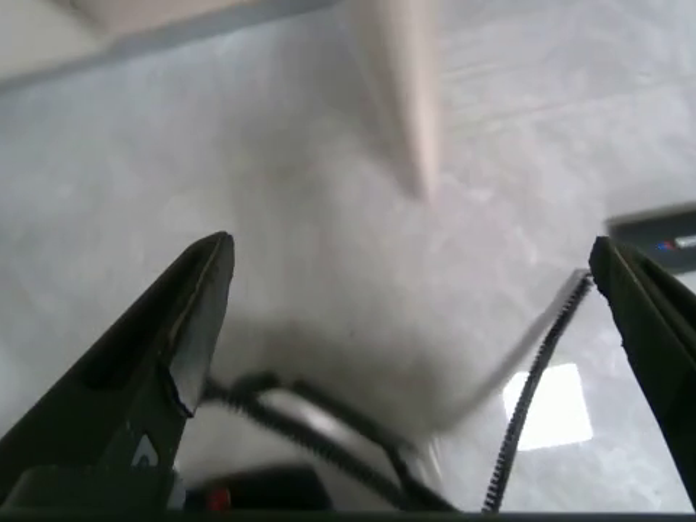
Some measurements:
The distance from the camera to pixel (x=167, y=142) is 92 cm.
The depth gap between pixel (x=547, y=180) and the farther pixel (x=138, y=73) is 15 cm.
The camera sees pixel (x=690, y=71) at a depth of 75 cm.
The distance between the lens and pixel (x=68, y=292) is 94 cm.
